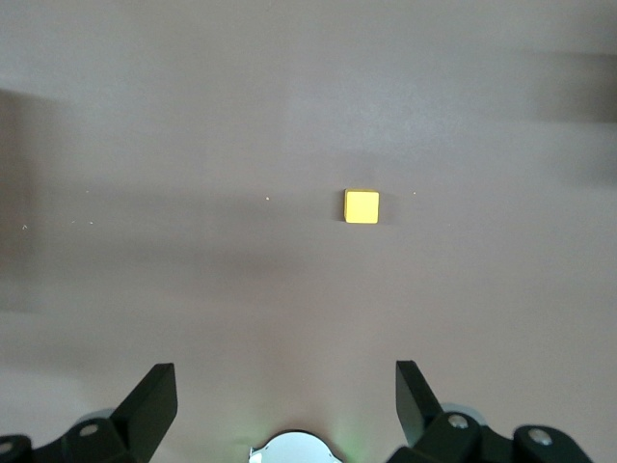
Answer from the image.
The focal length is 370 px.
Input: The spot at pixel <127, 187> — depth? (in cm) Number only.
Output: 63.7
Input: Report the point-to-point distance between the spot at pixel <368, 302> and the spot at pixel <410, 32>. (in cm) Number only.
Output: 44.4
Input: So how far away from us is the spot at pixel <368, 302> in this picture? (in cm) Number only.
Output: 66.6
Input: Is it the case that the spot at pixel <120, 436> is closer to the camera than the spot at pixel <410, 32>?
Output: yes
Input: So how far away from us is the spot at pixel <158, 271> in this picture? (in cm) Number only.
Output: 66.9
Input: Any idea how far the spot at pixel <56, 295> is from the spot at pixel <127, 187>? (in cm) Number only.
Output: 25.7
Input: what is distance of the spot at pixel <559, 257> to the camera
(in cm) Number only.
Output: 63.3
Input: I'm wondering how far the spot at pixel <559, 257> is from the spot at pixel <158, 271>. (in cm) Number only.
Output: 70.1
